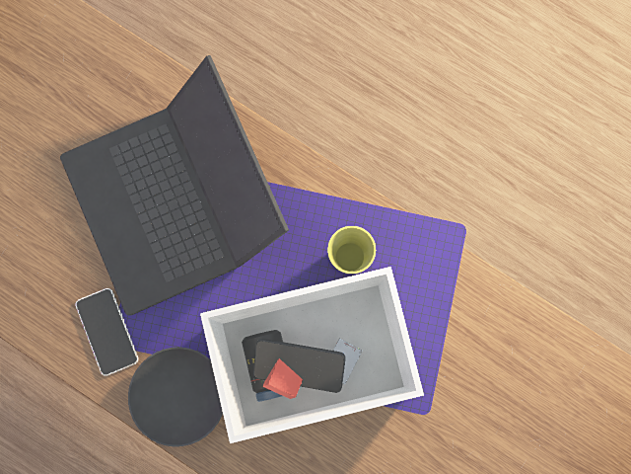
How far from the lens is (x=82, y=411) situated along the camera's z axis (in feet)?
7.57

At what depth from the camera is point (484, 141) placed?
2392 mm

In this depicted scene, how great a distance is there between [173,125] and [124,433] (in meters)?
0.94

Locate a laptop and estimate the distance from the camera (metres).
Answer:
[175, 196], 1.663 metres

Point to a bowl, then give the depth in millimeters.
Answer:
[175,397], 1624 millimeters

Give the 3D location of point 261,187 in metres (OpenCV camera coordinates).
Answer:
(-0.086, -0.080, 1.503)

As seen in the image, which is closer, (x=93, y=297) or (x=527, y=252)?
(x=93, y=297)

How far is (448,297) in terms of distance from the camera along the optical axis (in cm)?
164.8

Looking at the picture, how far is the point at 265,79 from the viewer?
2.42m

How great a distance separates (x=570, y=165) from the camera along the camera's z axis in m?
2.38

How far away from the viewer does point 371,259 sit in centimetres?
155.5

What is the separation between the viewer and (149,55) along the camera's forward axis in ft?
5.61

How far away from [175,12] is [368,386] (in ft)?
4.14

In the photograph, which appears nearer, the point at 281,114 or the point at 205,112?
the point at 205,112

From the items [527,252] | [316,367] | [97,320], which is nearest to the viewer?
[316,367]

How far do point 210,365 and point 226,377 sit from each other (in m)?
0.13

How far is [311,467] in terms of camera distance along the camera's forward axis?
161.1 centimetres

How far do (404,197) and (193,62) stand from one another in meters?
0.65

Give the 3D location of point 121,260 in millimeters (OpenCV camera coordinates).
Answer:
(-341, 41, 1648)
